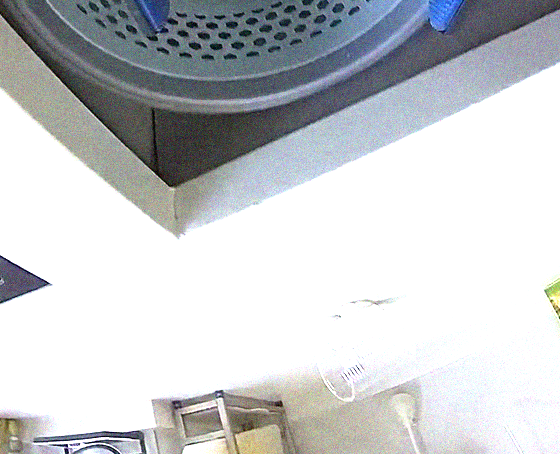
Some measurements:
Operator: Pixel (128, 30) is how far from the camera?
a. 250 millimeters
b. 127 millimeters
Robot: a
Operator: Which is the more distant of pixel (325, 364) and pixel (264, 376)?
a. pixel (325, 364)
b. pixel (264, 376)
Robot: b
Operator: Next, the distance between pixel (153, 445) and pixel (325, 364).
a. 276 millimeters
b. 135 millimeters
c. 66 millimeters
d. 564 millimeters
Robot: a
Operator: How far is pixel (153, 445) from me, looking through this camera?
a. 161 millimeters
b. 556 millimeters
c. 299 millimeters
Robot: b
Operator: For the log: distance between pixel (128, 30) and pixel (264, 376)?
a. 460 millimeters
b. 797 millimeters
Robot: a
